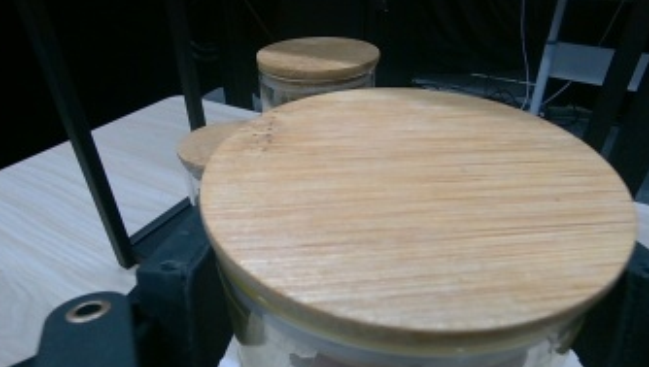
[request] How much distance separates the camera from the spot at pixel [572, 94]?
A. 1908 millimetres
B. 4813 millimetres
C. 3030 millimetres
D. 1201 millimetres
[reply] A
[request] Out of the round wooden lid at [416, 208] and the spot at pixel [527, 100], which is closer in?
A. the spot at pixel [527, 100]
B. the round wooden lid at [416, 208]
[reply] B
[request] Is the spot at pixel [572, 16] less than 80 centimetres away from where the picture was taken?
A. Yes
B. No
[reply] B
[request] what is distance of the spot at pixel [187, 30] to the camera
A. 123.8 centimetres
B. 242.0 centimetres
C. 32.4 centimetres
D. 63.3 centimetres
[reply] C
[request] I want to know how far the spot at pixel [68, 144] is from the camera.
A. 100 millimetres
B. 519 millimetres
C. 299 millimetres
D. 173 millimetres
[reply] B
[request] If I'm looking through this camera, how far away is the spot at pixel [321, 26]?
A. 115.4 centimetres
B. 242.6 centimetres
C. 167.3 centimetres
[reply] C
